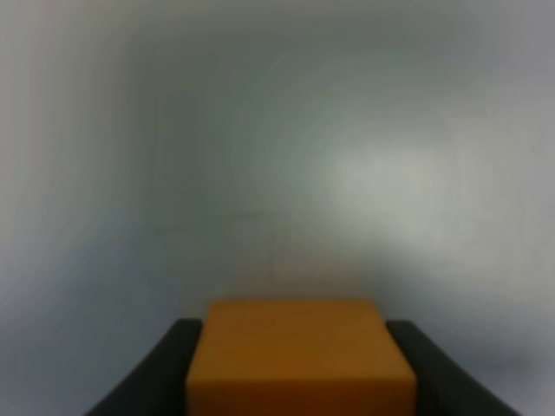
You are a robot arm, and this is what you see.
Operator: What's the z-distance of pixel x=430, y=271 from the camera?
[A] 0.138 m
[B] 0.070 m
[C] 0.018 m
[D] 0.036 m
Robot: [A]
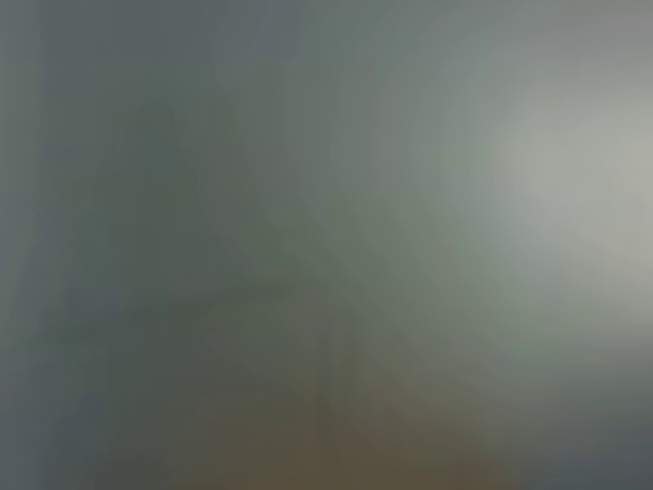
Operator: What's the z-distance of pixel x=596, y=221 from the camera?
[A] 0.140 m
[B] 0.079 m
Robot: [A]
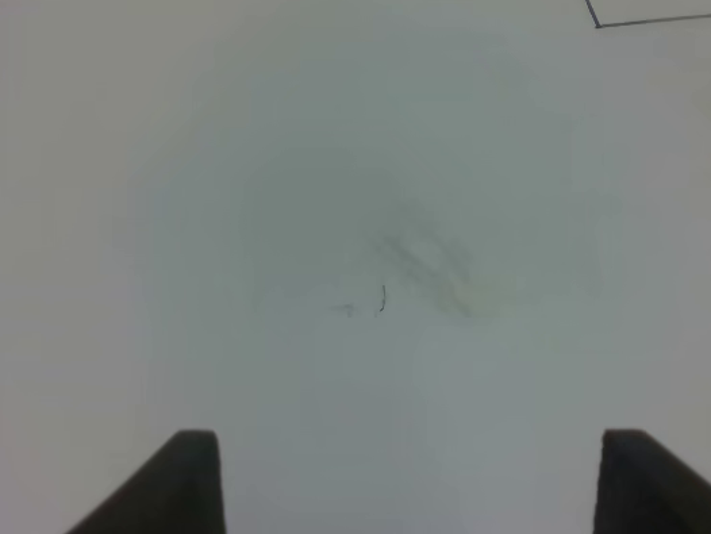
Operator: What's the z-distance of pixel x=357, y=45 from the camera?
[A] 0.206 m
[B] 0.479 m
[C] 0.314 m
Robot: [B]
